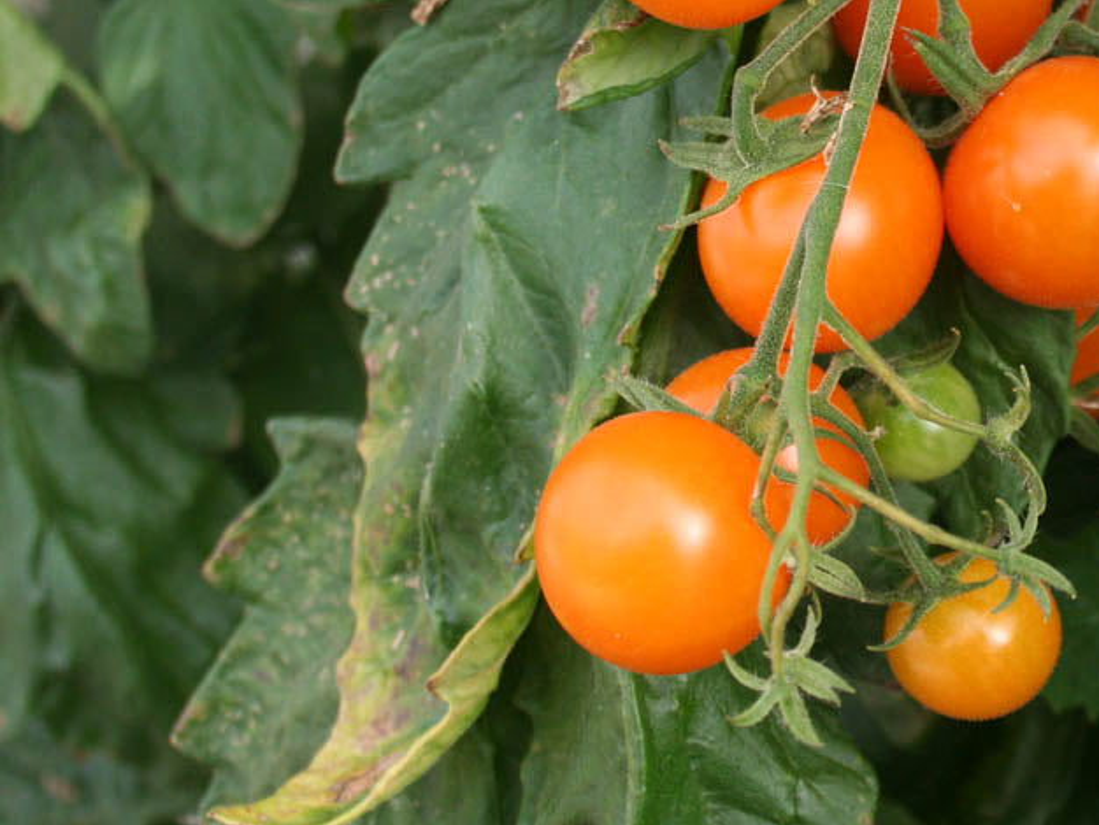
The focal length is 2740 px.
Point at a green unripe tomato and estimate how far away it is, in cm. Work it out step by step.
Pixel: (919, 432)
Edges: (883, 469), (966, 381)
Size in pixels = sqrt((966 - 883)^2 + (469 - 381)^2) = 121 px
True size ≈ 1.5 cm
Depth = focal length * true size / size in pixels = 2740 * 1.5 / 121 = 34.0 cm
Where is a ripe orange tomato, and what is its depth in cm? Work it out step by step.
Pixel: (655, 541)
Edges: (641, 415), (666, 671)
Size in pixels = sqrt((666 - 641)^2 + (671 - 415)^2) = 257 px
True size ≈ 2.8 cm
Depth = focal length * true size / size in pixels = 2740 * 2.8 / 257 = 29.9 cm
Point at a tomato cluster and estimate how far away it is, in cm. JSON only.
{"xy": [1008, 157], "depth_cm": 32.4}
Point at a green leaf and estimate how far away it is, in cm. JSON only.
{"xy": [480, 325], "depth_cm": 35.6}
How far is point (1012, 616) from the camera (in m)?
0.34
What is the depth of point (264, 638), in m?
0.41
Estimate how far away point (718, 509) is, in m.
0.30
